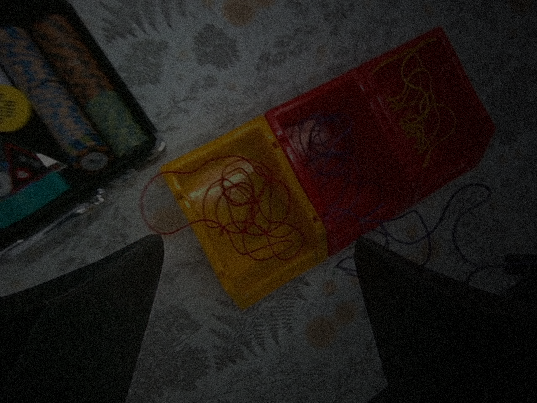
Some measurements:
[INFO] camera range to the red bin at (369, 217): 39.2 cm.
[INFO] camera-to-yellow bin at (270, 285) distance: 37.5 cm.
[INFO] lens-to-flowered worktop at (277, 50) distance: 42.9 cm.
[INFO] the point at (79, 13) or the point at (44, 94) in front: The point at (44, 94).
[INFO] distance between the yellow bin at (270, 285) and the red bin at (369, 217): 14.2 cm.
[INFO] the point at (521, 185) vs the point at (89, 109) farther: The point at (521, 185).
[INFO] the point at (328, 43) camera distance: 44.1 cm.
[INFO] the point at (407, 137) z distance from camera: 42.7 cm.
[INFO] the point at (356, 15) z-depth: 44.9 cm.
